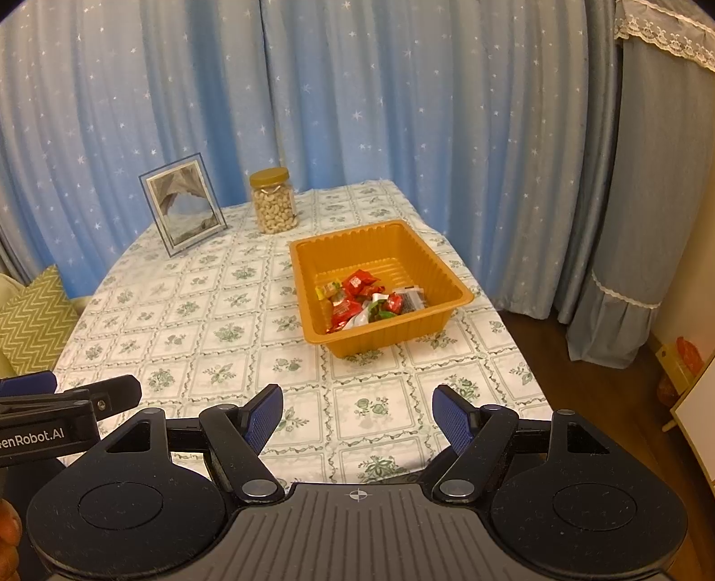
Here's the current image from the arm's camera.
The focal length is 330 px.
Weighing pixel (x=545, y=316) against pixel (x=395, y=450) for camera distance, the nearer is pixel (x=395, y=450).
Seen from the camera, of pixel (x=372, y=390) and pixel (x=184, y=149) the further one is pixel (x=184, y=149).
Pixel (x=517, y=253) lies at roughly 54 in from the camera.
